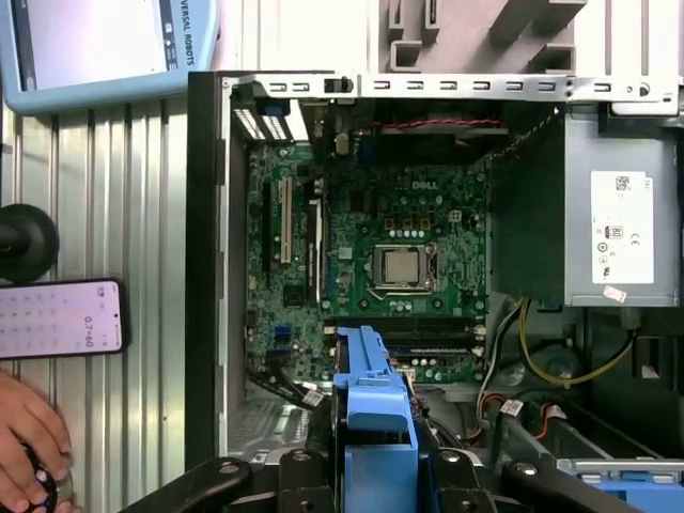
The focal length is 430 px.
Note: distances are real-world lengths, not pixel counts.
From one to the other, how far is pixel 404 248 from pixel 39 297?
38.5 cm

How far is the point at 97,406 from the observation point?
451 millimetres

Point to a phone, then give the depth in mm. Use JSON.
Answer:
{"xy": [60, 317], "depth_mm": 439}

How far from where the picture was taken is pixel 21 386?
443mm

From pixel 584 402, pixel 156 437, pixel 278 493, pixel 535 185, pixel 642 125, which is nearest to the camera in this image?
pixel 278 493

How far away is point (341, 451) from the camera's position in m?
0.13

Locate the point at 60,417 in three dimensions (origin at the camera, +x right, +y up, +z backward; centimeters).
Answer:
(-30.1, -16.7, -45.0)

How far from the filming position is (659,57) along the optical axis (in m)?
0.45

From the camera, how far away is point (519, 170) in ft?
1.21

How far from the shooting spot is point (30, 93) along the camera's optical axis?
0.43 m

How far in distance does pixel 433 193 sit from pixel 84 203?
371mm

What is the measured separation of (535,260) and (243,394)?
0.30m

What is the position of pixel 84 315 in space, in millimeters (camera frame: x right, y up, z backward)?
(-267, -56, -438)

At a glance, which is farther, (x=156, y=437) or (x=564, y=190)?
(x=156, y=437)

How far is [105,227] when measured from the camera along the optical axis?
1.485 feet

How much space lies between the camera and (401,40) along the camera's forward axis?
438 millimetres

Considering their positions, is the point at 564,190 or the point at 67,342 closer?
the point at 564,190

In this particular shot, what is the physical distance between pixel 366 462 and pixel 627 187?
0.28 m
